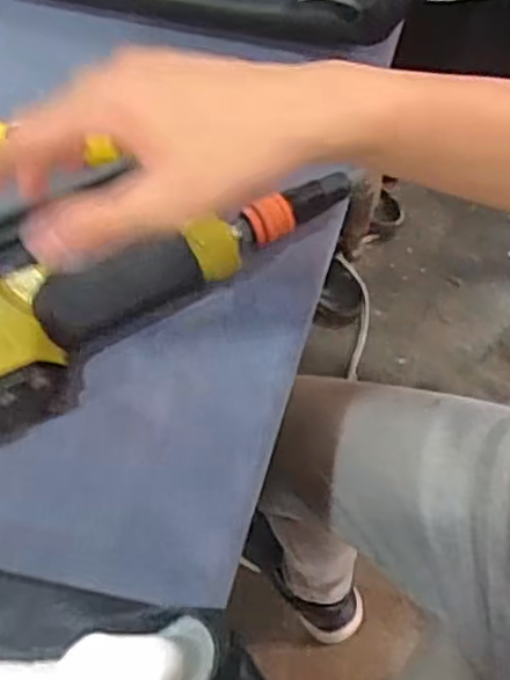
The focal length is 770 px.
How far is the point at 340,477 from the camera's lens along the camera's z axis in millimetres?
579

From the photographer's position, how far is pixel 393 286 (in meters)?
1.42

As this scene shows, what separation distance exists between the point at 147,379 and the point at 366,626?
0.80 metres

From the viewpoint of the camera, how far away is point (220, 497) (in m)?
0.41

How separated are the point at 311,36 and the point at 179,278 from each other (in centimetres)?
23.4

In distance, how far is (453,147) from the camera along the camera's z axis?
1.087 ft

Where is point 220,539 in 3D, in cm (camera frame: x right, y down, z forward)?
(-1.5, 9.7, 39.8)

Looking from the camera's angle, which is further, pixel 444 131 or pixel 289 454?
pixel 289 454

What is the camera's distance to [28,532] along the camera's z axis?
1.328 ft

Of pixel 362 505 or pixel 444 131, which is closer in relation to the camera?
pixel 444 131

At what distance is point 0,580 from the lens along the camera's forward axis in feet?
1.17

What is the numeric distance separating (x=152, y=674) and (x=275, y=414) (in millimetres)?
178

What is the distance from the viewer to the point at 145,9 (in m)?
0.60

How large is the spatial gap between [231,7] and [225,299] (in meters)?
0.25

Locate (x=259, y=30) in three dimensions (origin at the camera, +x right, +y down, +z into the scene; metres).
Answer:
(0.004, -0.242, 0.584)

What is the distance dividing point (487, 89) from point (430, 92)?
0.03 metres

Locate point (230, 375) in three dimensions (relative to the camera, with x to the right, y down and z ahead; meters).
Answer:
(-0.013, 0.019, 0.448)

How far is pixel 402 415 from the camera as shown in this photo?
578 mm

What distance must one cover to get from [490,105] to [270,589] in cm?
89.8

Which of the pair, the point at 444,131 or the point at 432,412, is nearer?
the point at 444,131

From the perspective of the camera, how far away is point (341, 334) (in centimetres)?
137.5
